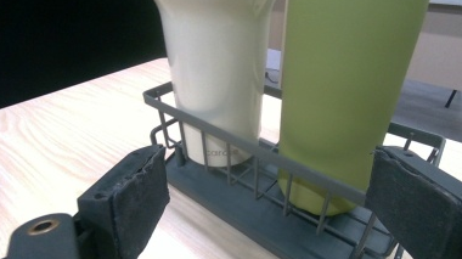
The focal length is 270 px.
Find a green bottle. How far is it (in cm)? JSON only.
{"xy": [353, 32], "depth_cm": 12.2}
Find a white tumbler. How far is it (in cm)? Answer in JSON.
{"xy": [215, 23], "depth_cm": 17.4}
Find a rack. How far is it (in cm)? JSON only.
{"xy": [337, 247], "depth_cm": 20.6}
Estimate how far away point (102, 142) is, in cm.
35.3
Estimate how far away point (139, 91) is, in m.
0.478
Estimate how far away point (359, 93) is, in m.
0.137
